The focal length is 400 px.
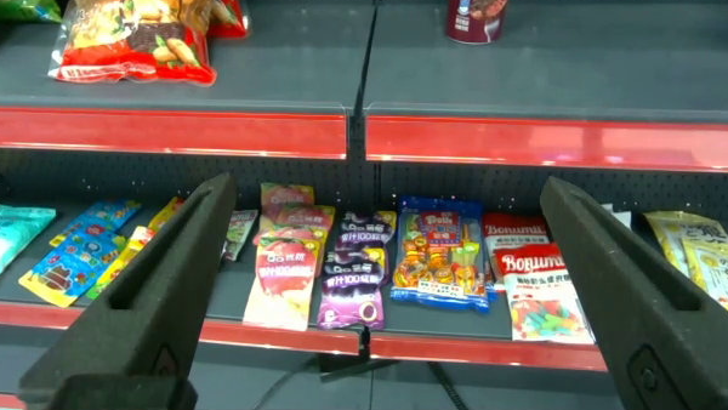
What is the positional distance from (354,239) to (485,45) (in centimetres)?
41.2

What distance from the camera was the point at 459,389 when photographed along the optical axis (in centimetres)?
92.5

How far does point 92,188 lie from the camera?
34.86 inches

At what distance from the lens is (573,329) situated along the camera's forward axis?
624 mm

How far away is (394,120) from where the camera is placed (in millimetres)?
352

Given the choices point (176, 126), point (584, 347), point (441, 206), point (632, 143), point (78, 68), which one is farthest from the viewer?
point (441, 206)

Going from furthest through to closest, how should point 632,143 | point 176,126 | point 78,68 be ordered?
point 78,68 > point 176,126 > point 632,143

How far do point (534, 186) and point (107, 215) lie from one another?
863 millimetres

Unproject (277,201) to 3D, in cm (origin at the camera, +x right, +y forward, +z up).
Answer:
(-17.6, 82.4, 0.5)

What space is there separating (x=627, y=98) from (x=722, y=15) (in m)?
0.29

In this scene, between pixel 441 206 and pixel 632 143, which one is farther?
pixel 441 206

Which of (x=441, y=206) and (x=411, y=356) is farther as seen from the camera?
(x=441, y=206)

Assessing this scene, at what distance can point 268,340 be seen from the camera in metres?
0.65

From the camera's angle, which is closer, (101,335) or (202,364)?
(101,335)

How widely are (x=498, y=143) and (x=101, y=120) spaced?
0.37 m

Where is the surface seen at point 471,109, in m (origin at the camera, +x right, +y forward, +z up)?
(0.094, 0.348, 0.083)

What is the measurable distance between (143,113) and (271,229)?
0.41 m

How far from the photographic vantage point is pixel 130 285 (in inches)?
3.49

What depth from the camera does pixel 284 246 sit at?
0.71 m

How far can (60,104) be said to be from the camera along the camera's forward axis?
15.17 inches

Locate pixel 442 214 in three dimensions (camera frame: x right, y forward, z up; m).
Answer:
(0.152, 0.763, -0.018)

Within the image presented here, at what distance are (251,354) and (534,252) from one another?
2.292 ft

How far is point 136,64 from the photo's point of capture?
0.41m
